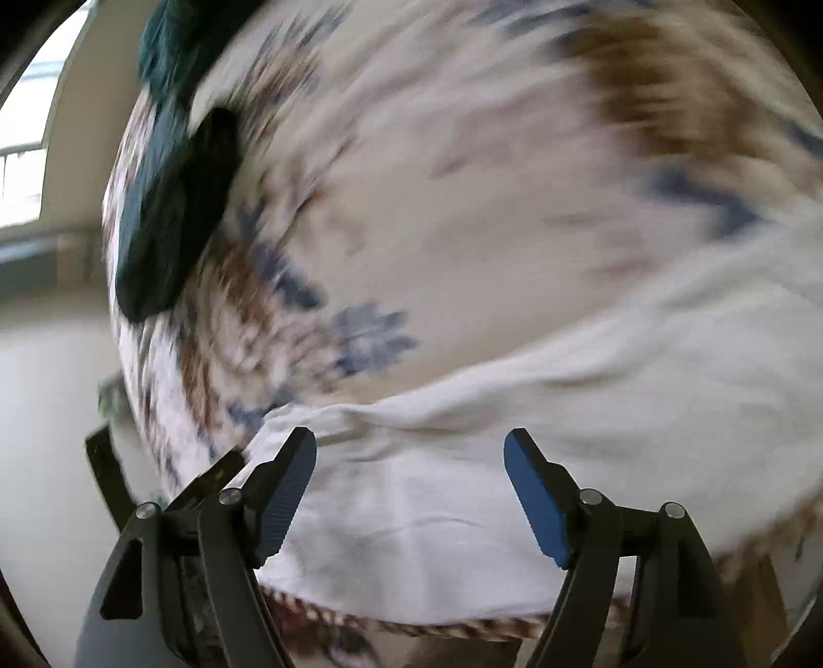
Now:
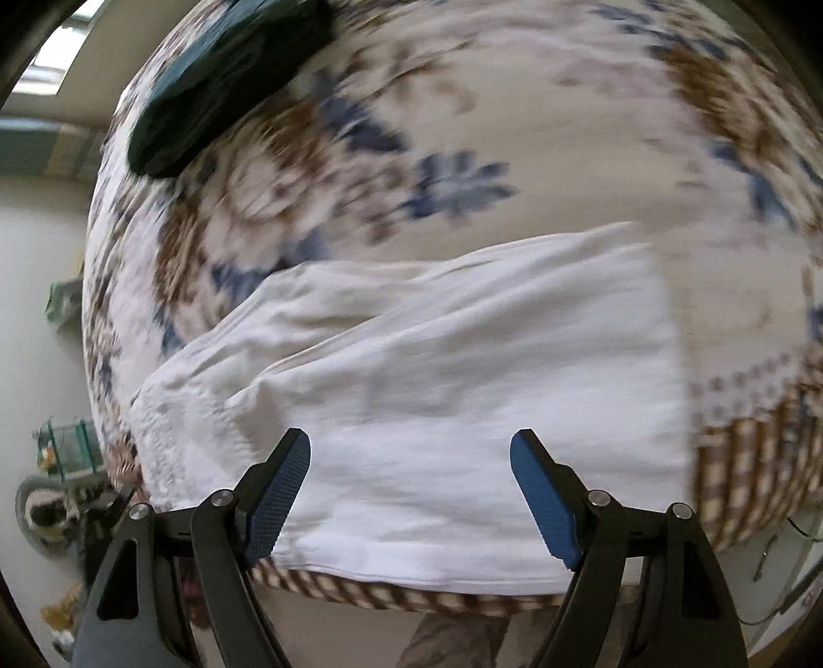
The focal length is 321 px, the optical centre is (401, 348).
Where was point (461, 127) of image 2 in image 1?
[358, 273]
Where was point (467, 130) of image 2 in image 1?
[365, 275]
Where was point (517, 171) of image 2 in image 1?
[415, 317]
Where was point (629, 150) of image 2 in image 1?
[529, 253]
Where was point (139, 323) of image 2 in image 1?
[186, 437]
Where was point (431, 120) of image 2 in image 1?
[334, 268]
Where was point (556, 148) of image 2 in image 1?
[447, 279]
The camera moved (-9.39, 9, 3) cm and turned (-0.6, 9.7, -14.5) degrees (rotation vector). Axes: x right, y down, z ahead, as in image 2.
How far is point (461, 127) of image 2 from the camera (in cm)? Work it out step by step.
In image 1: (358, 273)
Lens distortion: too large to triangulate
Depth by eye ~ 18.3 cm
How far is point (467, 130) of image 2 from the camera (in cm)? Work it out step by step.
In image 1: (365, 275)
Lens distortion: too large to triangulate
Depth by eye ~ 18.2 cm
